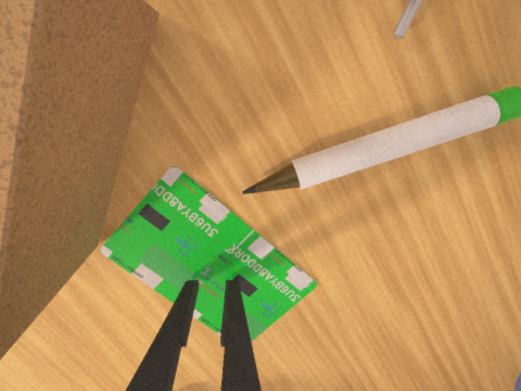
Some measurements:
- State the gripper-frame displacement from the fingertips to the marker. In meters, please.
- 0.070 metres right / 0.067 metres up / 0.007 metres back
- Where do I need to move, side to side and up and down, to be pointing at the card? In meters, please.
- 0.002 metres left / 0.014 metres up
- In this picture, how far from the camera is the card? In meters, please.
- approx. 0.139 metres
